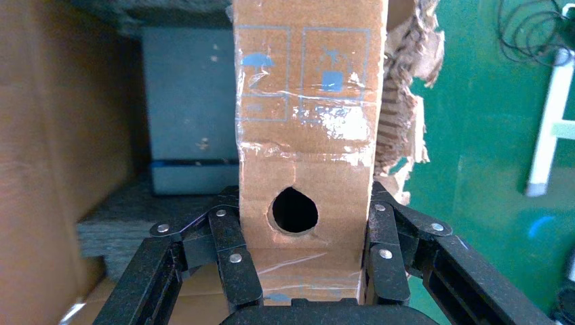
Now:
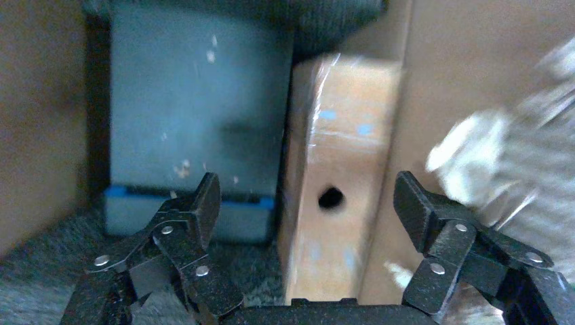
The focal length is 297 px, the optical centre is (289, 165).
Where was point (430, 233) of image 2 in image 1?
on the gripper
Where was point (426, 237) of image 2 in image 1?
on the gripper
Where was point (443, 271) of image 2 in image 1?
on the gripper
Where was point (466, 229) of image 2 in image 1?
on the gripper
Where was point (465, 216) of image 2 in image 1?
on the gripper
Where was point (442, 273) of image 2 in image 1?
on the gripper
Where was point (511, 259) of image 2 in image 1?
on the gripper
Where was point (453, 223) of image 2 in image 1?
on the gripper
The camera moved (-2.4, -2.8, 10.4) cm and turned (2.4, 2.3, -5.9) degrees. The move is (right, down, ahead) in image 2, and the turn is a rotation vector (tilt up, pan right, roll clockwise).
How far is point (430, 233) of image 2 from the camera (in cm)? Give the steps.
In image 1: it moves with the camera, so can't triangulate
Depth by eye ≈ 11.6 cm
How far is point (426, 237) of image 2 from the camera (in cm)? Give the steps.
In image 1: it moves with the camera, so can't triangulate
Depth by eye ≈ 11.8 cm
